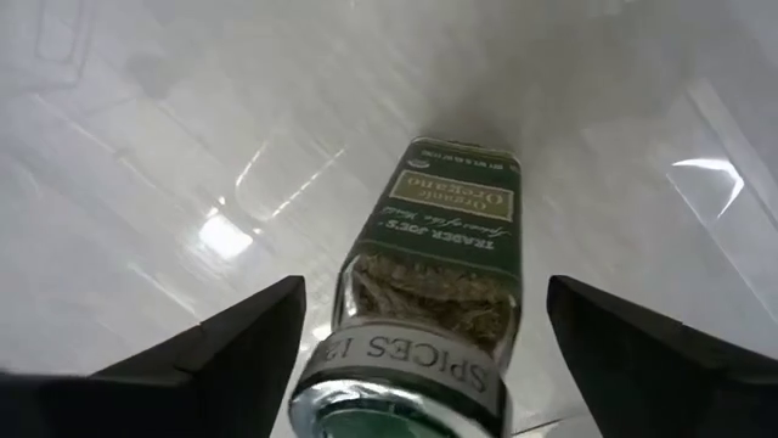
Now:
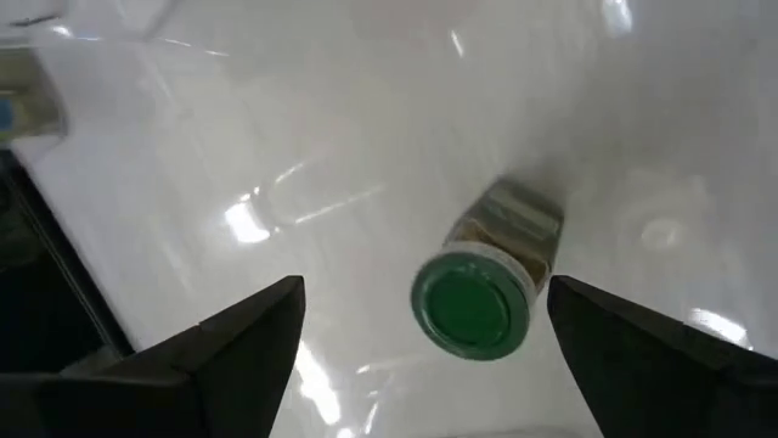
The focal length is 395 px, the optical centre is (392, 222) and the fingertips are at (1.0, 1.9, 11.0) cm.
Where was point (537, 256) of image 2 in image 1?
[491, 283]
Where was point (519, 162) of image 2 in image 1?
[435, 108]
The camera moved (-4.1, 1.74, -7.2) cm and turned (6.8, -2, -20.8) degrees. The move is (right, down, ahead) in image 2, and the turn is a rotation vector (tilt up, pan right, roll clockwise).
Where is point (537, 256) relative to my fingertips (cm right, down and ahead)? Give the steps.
Match in image 1: (491, 283)
Lens distortion: small
With the camera's turn undone = (491, 283) rotated by (-6.8, 2, 20.8) degrees = (471, 367)
Shift in y = 367 − 256 = 111 px
Pixels from centre = 367 − 222 = 145 px
Depth = (focal length × move down − pixels from centre × move ahead) / shift = (395 × 1.74 − 145 × (-7.2)) / 111 = (687.3 − (-1044)) / 111 = 1731.3 / 111 = 15.6 cm
Right of the camera = (x − centre x) × depth / focal length = (537 − 392) × 15.6 / 395 = 5.7 cm
Down from the camera = (y − centre y) × depth / focal length = (256 − 222) × 15.6 / 395 = 1.3 cm
From the fingertips = (right, down, depth) − fingertips = (5.7, 1.3, 15.6) − (1.0, 1.9, 11.0) = (4.7, -0.6, 4.6) cm
Between the fingers? no
